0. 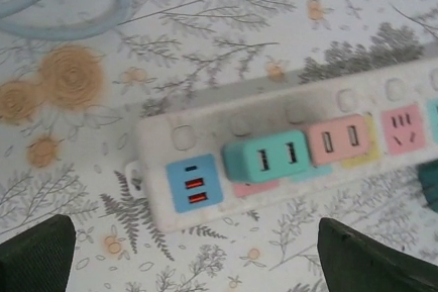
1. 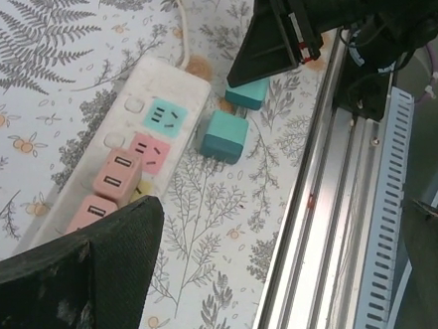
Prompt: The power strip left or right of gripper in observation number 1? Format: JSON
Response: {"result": "left"}

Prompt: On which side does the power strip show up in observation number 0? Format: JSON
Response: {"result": "right"}

